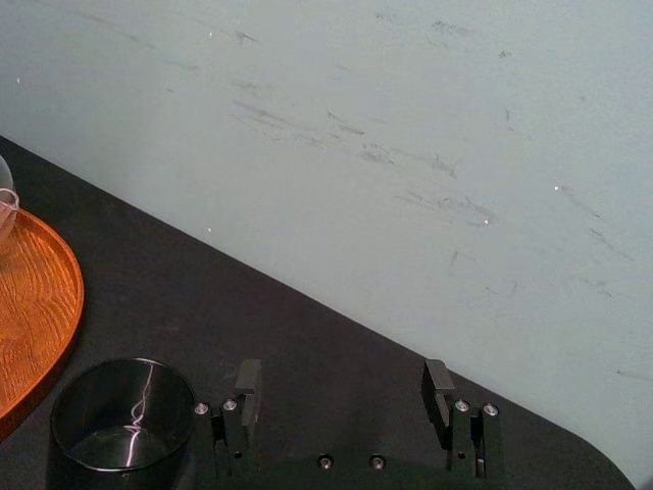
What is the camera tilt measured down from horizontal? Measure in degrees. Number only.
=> 25
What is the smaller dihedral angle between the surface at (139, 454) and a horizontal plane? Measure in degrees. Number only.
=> 4
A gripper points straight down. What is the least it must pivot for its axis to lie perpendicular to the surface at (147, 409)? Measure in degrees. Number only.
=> 88
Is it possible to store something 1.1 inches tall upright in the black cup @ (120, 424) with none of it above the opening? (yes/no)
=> yes
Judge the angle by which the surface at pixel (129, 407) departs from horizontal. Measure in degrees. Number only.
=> 89
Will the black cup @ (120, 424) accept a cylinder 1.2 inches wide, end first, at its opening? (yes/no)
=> yes
